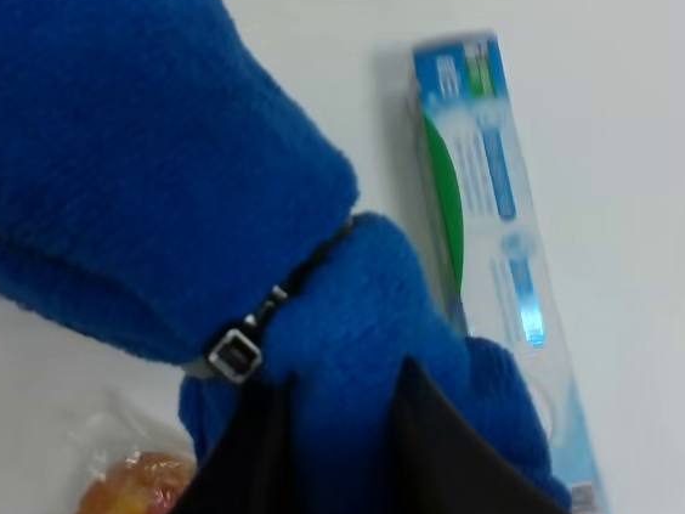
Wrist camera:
Measured in 3D, the distance from pixel [313, 402] to pixel [248, 32] is 316 mm.
The camera sees pixel [248, 32] at a depth of 381 mm.
A straight line from pixel [373, 416] to pixel [322, 424] would be 7 mm long.
The distance between the camera and pixel [373, 416] comes out to 100 mm.
In camera coordinates, pixel [313, 402] has a depth of 99 mm.
From the viewpoint of this photo, pixel [322, 424] is 99 mm away.
Relative to the camera, pixel [143, 371] sits at a depth of 361 mm.
